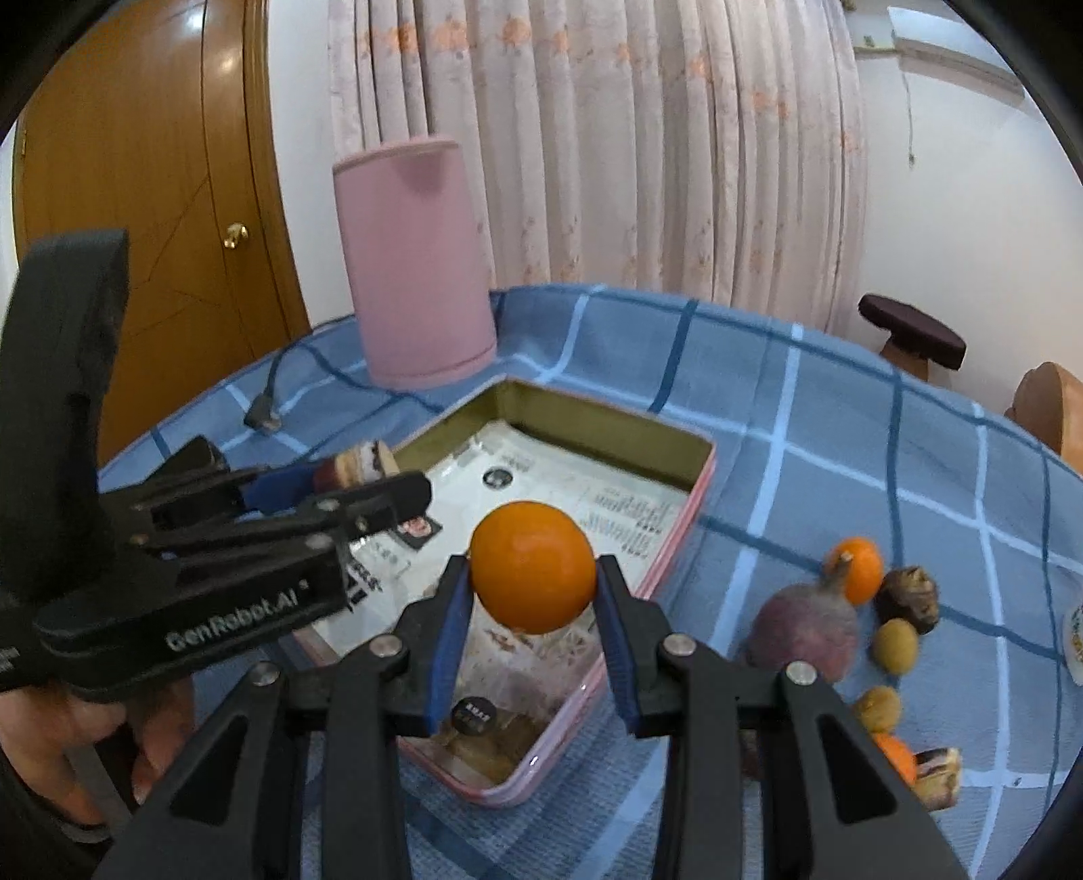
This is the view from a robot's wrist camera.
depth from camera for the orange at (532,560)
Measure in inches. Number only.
4

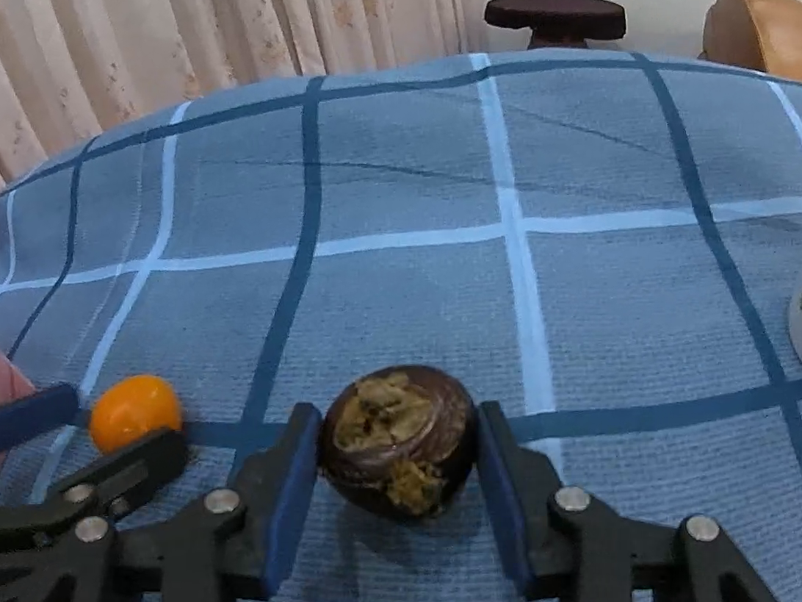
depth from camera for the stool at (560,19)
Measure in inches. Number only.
57

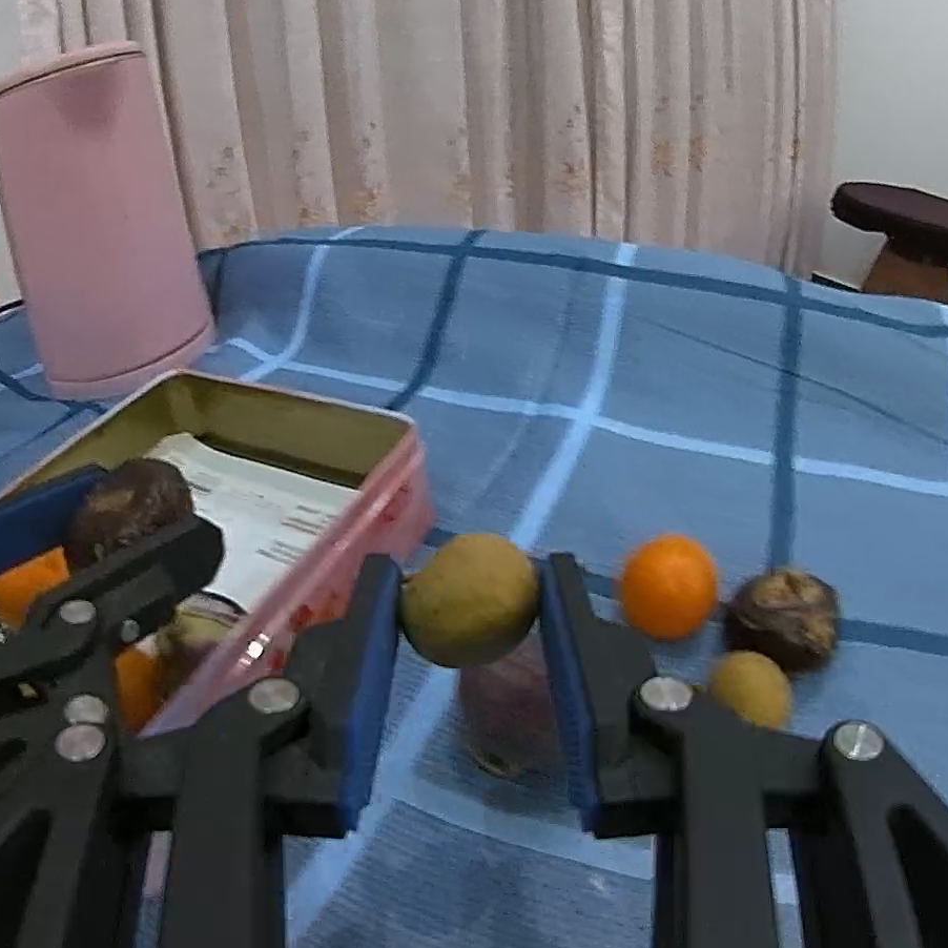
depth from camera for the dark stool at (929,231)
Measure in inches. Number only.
58

